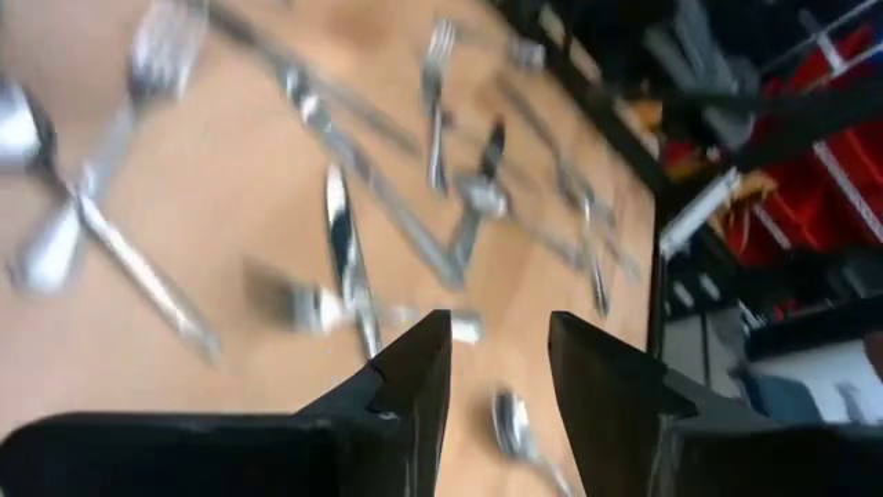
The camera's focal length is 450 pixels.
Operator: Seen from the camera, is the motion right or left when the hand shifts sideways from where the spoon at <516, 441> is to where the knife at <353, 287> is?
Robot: left
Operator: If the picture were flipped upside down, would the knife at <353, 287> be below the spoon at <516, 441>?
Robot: yes
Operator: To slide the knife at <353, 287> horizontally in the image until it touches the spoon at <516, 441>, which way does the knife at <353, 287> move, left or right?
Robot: right
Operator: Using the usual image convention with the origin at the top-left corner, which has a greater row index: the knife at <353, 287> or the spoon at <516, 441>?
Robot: the spoon
